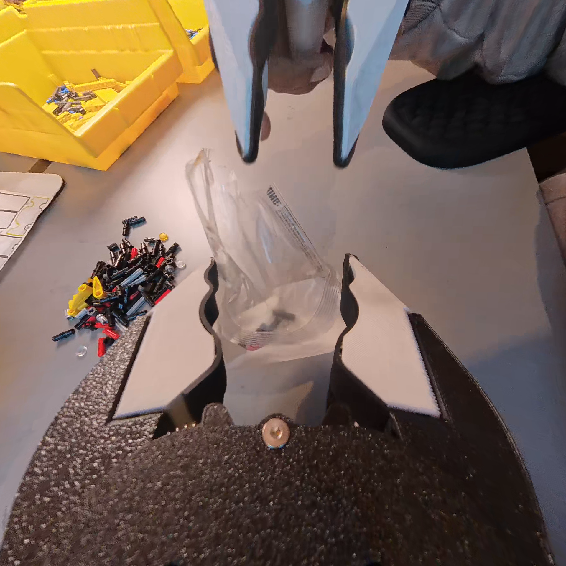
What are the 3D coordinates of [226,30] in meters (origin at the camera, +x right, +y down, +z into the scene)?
(-0.021, -0.095, 0.089)

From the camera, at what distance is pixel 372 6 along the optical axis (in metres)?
0.09

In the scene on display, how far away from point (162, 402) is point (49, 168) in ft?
1.48

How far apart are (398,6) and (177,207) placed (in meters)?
0.24

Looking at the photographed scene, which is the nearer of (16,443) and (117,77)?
(16,443)

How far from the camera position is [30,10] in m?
0.36

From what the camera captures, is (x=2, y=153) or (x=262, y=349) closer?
(x=262, y=349)

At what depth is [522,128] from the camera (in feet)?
0.73

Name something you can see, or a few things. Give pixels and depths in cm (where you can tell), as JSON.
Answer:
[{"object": "clear plastic bag", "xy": [260, 254]}, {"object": "grey table", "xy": [429, 245], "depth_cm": 20.0}, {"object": "printed sheet", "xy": [15, 214], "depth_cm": 28.4}]

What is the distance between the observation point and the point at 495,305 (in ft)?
0.56

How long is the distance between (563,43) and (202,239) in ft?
1.12

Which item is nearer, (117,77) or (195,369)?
(195,369)

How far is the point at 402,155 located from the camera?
0.826 ft

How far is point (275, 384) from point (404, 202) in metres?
0.20

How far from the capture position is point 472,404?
0.203 feet

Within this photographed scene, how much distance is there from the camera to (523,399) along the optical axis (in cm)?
14.3

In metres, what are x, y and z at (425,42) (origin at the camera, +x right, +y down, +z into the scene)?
(0.115, -0.194, 0.191)

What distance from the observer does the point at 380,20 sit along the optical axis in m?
0.09
